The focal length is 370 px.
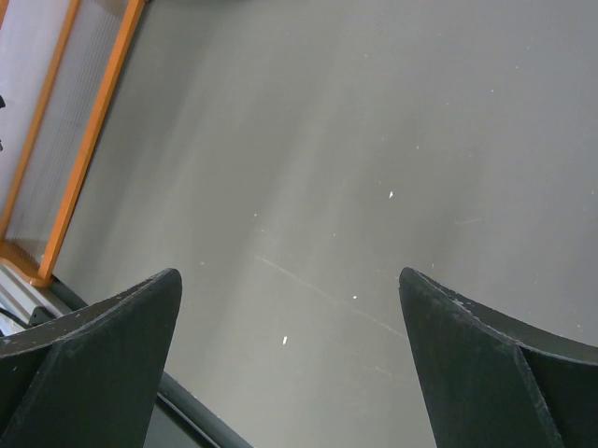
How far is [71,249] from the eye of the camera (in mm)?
516

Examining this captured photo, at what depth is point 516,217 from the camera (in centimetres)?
26.4

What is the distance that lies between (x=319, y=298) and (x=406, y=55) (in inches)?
8.93

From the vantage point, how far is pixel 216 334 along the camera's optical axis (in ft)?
1.227

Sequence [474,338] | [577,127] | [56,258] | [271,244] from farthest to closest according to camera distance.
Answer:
1. [56,258]
2. [271,244]
3. [577,127]
4. [474,338]

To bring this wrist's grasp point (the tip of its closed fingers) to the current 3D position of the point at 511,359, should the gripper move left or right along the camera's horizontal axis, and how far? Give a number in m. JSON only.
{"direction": "right", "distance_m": 0.047}

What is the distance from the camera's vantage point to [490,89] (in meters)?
0.283

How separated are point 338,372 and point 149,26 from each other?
19.26 inches

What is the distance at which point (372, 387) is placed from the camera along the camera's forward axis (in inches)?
11.62

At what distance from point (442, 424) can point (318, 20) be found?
36.9 centimetres

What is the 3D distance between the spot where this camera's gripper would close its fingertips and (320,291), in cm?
18.3

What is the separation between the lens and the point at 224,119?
0.405 metres

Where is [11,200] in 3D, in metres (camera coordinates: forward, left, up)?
(0.622, 0.494, 0.046)

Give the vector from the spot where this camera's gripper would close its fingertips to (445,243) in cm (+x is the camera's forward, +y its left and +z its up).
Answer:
(13.4, -11.7, 0.8)

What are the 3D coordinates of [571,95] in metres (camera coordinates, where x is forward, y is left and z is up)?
(0.258, -0.195, 0.094)

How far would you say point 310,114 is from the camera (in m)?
0.355

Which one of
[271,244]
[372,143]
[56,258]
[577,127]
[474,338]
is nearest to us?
[474,338]

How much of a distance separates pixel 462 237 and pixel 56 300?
527mm

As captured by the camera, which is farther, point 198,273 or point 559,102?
point 198,273

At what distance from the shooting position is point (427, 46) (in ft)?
1.015

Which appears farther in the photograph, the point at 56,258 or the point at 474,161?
the point at 56,258

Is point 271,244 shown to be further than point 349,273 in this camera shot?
Yes

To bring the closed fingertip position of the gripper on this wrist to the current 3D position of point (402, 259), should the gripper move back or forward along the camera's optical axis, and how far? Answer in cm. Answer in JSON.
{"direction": "forward", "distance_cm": 14.8}

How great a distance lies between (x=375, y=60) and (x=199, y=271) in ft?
0.899

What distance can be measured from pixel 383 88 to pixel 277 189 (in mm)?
135

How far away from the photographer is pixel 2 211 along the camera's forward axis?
2.041 feet

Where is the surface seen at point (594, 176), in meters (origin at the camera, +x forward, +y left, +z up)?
(0.246, -0.201, 0.034)
